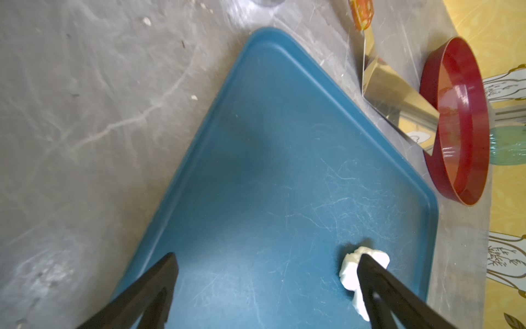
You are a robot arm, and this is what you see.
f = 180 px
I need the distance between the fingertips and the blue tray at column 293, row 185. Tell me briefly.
0.083 m, roughly.

